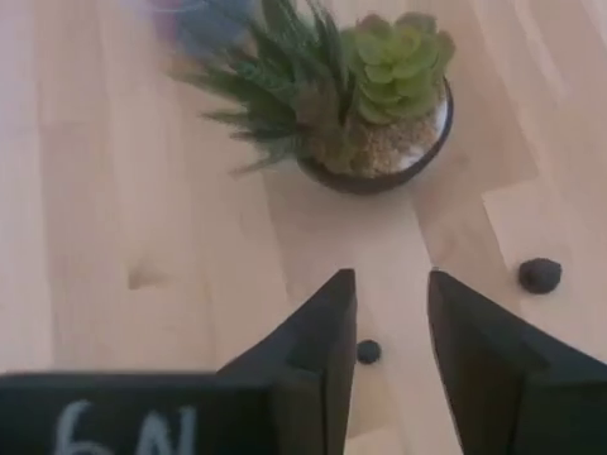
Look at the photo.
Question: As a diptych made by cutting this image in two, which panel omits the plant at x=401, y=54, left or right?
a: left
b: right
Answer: a: left

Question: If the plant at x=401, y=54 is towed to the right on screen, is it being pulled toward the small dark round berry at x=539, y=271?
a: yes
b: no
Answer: a: yes

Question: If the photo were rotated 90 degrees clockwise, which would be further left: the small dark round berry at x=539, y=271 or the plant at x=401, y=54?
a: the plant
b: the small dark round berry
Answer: b: the small dark round berry

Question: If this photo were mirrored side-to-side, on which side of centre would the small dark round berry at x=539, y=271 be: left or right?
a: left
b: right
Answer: a: left

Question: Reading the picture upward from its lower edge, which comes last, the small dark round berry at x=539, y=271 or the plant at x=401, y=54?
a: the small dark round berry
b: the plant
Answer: b: the plant

